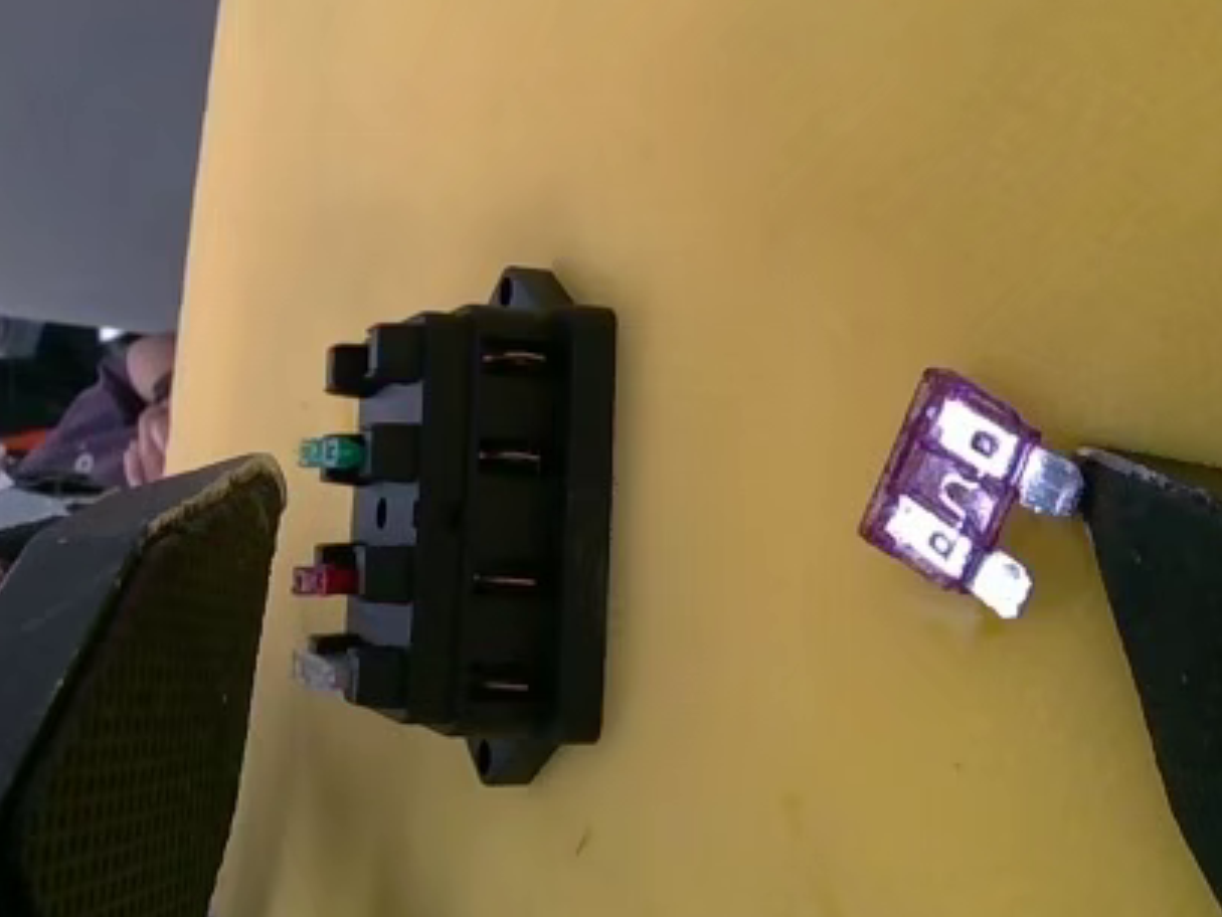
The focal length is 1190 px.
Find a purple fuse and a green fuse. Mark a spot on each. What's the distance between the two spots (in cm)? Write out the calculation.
Purple fuse: at (970, 460), depth: about 10.5 cm
Green fuse: at (330, 453), depth: about 18.3 cm
Offset in the image plane: about 7.3 cm
Depth offset = 18.3 - 10.5 = 7.8 cm
Straight-line distance = sqrt(offset in the image plane^2 + depth offset^2) = sqrt(7.3^2 + 7.8^2) = 10.7 cm
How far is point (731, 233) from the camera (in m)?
0.146
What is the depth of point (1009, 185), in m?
0.106
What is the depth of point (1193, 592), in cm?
8.0
